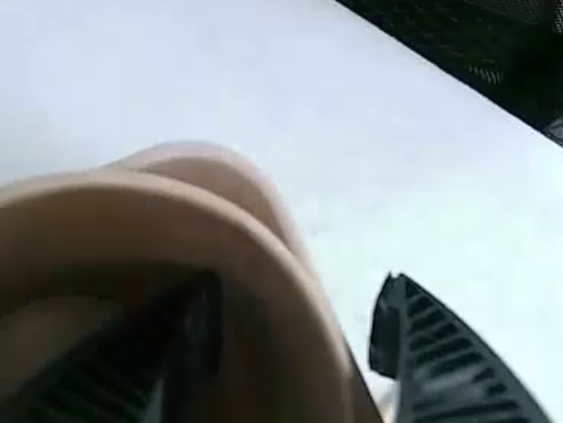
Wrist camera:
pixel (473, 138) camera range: 375 mm
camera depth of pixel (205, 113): 332 mm
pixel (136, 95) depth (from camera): 325 mm
